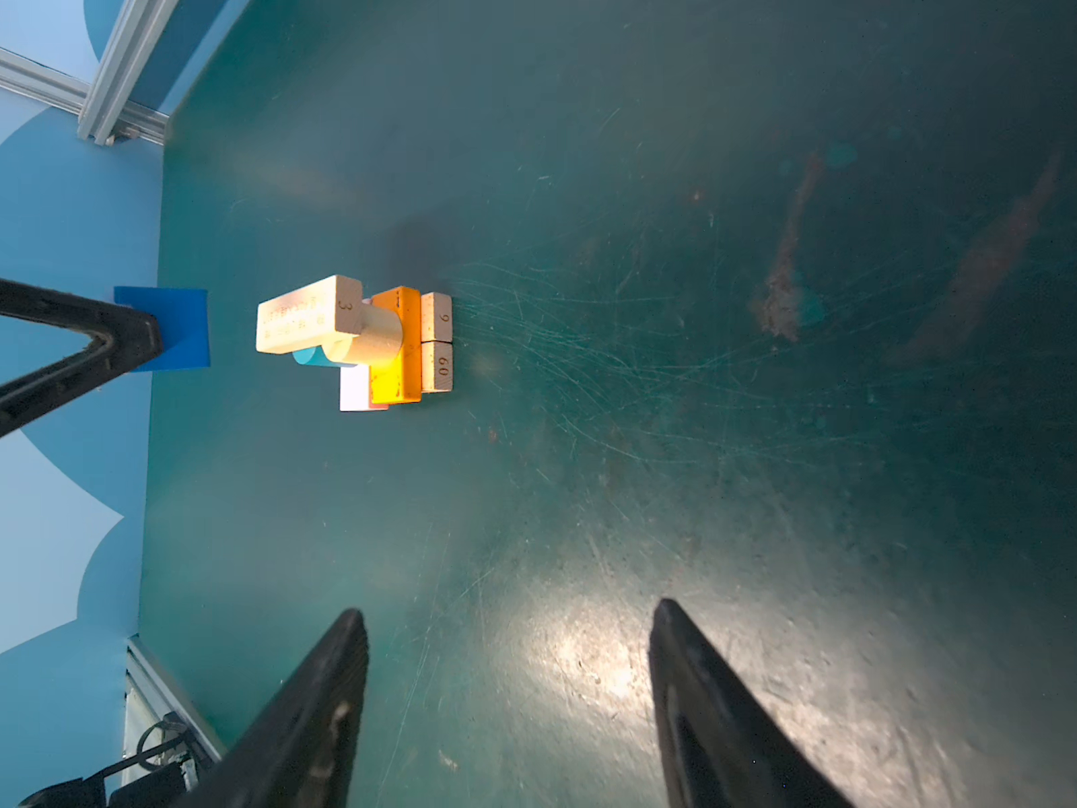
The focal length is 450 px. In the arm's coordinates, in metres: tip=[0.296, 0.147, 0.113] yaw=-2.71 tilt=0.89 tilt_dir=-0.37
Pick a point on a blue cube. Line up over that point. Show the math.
Blue cube: pixel (181, 328)
Where the gripper would land: (667, 538)
Gap right in the image ≈ -0.142 m
Gap up in the image ≈ 0.076 m
Image right, in the arm's axes = (cos(yaw), sin(yaw)) = (cos(-2.71), sin(-2.71)) = (-0.908, -0.418)
Image up, in the arm's axes = (-sin(yaw), cos(yaw)) = (0.418, -0.908)
Move = gap right · image right + gap up · image up = -0.142 · (-0.908, -0.418) + 0.076 · (0.418, -0.908) = (0.161, -0.010) m
Target = tip + move = (0.296, 0.147) + (0.161, -0.010) = (0.457, 0.137) m
Distance to move = √(0.161² + (-0.010)²) = 0.161 m
Already lined up (within 0.02 m)? 0.161 ≥ 0.02, so no
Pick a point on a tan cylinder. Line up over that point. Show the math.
Tan cylinder: pixel (378, 334)
Where the gripper would land: (667, 538)
Gap right in the image ≈ -0.123 m
Gap up in the image ≈ 0.083 m
Image right, in the arm's axes = (cos(yaw), sin(yaw)) = (cos(-2.71), sin(-2.71)) = (-0.908, -0.418)
Image up, in the arm's axes = (-sin(yaw), cos(yaw)) = (0.418, -0.908)
Move = gap right · image right + gap up · image up = -0.123 · (-0.908, -0.418) + 0.083 · (0.418, -0.908) = (0.146, -0.024) m
Target = tip + move = (0.296, 0.147) + (0.146, -0.024) = (0.442, 0.123) m
Distance to move = √(0.146² + (-0.024)²) = 0.148 m
Already lined up (within 0.02 m)? 0.148 ≥ 0.02, so no
